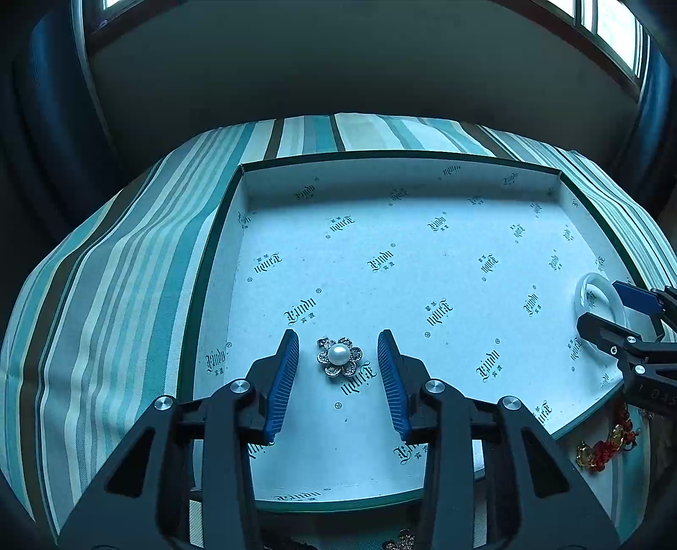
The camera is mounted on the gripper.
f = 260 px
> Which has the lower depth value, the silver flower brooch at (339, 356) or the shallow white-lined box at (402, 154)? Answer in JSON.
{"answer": "silver flower brooch"}
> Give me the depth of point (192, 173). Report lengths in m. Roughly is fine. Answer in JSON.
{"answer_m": 0.28}
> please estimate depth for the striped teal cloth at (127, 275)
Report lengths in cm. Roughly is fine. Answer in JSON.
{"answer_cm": 16}
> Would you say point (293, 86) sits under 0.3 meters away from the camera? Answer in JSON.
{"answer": false}
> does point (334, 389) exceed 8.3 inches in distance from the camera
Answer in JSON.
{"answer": false}
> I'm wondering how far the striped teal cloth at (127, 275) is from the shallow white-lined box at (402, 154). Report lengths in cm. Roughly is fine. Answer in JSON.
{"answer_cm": 25}
